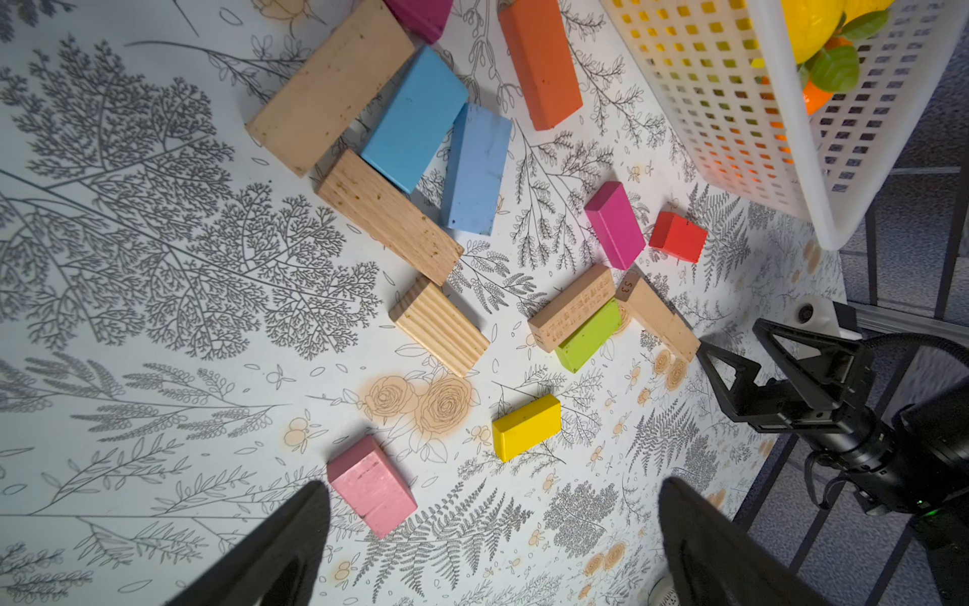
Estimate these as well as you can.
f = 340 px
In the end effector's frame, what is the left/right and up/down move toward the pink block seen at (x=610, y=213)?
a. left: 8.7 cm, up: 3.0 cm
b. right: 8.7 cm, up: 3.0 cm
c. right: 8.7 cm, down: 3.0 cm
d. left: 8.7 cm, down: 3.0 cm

b.

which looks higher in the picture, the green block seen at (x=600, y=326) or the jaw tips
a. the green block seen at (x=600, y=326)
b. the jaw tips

a.

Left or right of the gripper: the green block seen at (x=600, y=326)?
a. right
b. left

a.

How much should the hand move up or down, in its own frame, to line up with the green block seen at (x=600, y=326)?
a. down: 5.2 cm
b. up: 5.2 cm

a.

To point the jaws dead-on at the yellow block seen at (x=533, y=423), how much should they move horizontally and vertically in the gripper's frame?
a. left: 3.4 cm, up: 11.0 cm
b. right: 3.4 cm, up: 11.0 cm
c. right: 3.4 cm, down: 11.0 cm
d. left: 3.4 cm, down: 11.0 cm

c.

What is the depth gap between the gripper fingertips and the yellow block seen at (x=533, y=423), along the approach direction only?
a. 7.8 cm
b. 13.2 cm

b.

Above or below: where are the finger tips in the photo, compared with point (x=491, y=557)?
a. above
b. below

a.

